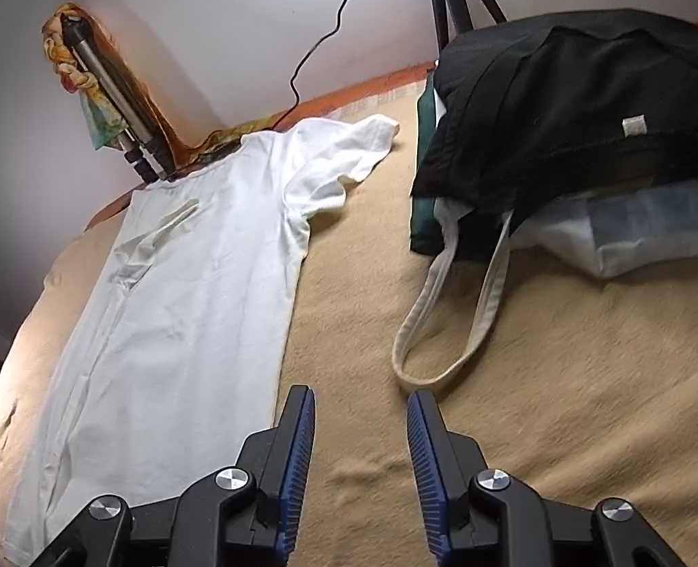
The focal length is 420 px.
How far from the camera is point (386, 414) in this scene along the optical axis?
0.640 ft

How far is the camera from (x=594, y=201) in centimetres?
18.9

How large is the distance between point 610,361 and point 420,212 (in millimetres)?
128

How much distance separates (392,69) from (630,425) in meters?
0.491

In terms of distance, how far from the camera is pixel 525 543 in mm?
54

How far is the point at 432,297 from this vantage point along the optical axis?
0.216 m

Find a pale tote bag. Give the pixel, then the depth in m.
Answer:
(666, 223), 0.170 m

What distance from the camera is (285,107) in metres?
0.561

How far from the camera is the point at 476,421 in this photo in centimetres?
17.3

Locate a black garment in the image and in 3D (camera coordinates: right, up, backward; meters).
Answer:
(613, 94), at (0.135, 0.099, -0.174)

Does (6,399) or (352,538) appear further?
(6,399)

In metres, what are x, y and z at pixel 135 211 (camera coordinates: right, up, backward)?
(-0.282, 0.097, -0.509)

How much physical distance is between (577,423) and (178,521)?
0.154 m

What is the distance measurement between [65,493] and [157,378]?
0.125 meters

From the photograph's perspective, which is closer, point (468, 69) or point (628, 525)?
point (628, 525)

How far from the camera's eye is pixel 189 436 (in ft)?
0.743

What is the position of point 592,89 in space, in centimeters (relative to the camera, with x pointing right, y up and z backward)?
(12.7, 10.4, -18.2)

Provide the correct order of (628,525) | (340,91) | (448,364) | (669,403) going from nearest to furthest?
(628,525) → (669,403) → (448,364) → (340,91)

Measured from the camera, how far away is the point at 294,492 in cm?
7.8
